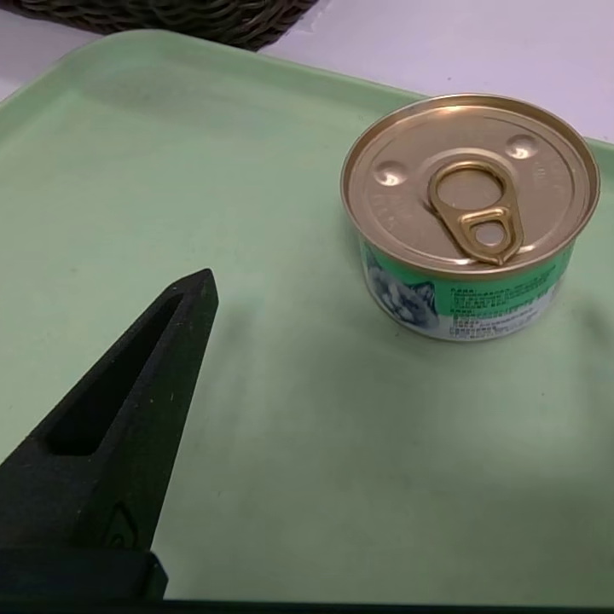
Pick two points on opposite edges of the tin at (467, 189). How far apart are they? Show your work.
Physical size ≈ 7.0 cm
Edges: (404, 325), (510, 99)
Size in the image = √((510 - 404)² + (325 - 99)²) = 250 px
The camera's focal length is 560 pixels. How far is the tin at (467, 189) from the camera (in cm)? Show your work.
Distance from the camera = focal length · physical size / size in the image = 560 · 7.0 / 250 = 15.7 cm
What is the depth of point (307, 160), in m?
0.210
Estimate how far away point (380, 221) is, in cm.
13.8
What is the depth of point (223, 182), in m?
0.207
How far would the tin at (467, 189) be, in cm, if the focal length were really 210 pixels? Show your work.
Distance from the camera = focal length · physical size / size in the image = 210 · 7.0 / 250 = 5.9 cm
